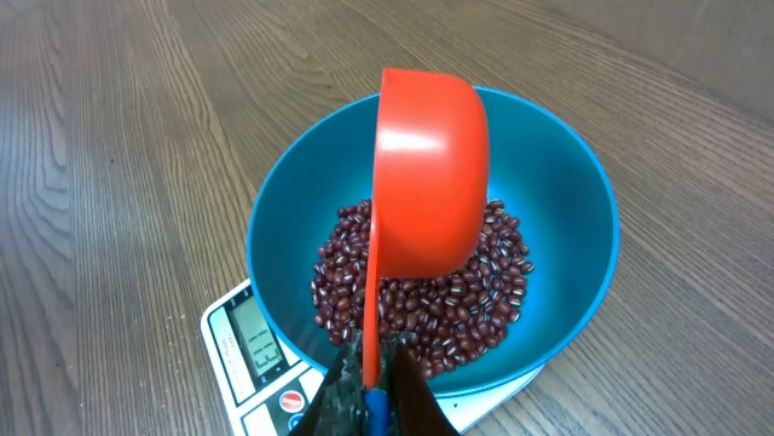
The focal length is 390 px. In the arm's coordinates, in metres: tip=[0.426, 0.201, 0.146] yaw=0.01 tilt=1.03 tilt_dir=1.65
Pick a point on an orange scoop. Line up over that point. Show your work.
Orange scoop: pixel (431, 156)
Where the gripper would land: (416, 429)
Error right in the image ≈ 0.014 m
Error up in the image ≈ 0.043 m
Image right, in the arm's axes = (cos(yaw), sin(yaw)) = (cos(0.01), sin(0.01)) = (1.000, 0.010)
Image up, in the arm's axes = (-sin(yaw), cos(yaw)) = (-0.010, 1.000)
Move = error right × image right + error up × image up = 0.014 × (1.000, 0.010) + 0.043 × (-0.010, 1.000) = (0.014, 0.043) m
New position = tip + move = (0.426, 0.201) + (0.014, 0.043) = (0.440, 0.244) m
Distance to move = √(0.014² + 0.043²) = 0.045 m
Lined up already (within 0.02 m)? 0.045 ≥ 0.02, so no
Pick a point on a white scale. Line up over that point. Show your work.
White scale: pixel (270, 382)
Where the gripper would land: (416, 429)
Error right in the image ≈ -0.085 m
Error up in the image ≈ 0.024 m
Image right, in the arm's axes = (cos(yaw), sin(yaw)) = (cos(0.01), sin(0.01)) = (1.000, 0.010)
Image up, in the arm's axes = (-sin(yaw), cos(yaw)) = (-0.010, 1.000)
Move = error right × image right + error up × image up = -0.085 × (1.000, 0.010) + 0.024 × (-0.010, 1.000) = (-0.085, 0.023) m
New position = tip + move = (0.426, 0.201) + (-0.085, 0.023) = (0.341, 0.224) m
Distance to move = √((-0.085)² + 0.023²) = 0.088 m
Lined up already (within 0.02 m)? 0.088 ≥ 0.02, so no
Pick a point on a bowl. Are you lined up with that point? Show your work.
Bowl: pixel (549, 181)
Where the gripper would land: (416, 429)
Error right in the image ≈ 0.080 m
Error up in the image ≈ 0.111 m
Image right, in the arm's axes = (cos(yaw), sin(yaw)) = (cos(0.01), sin(0.01)) = (1.000, 0.010)
Image up, in the arm's axes = (-sin(yaw), cos(yaw)) = (-0.010, 1.000)
Move = error right × image right + error up × image up = 0.080 × (1.000, 0.010) + 0.111 × (-0.010, 1.000) = (0.079, 0.112) m
New position = tip + move = (0.426, 0.201) + (0.079, 0.112) = (0.505, 0.313) m
Distance to move = √(0.079² + 0.112²) = 0.137 m
Lined up (within 0.02 m)? 0.137 ≥ 0.02, so no
